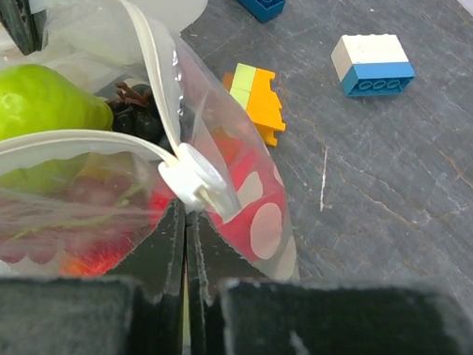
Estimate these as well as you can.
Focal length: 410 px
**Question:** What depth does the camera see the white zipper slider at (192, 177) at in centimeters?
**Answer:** Approximately 12.9 centimeters.

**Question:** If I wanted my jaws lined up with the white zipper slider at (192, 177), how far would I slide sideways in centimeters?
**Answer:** 0.4 centimeters to the right.

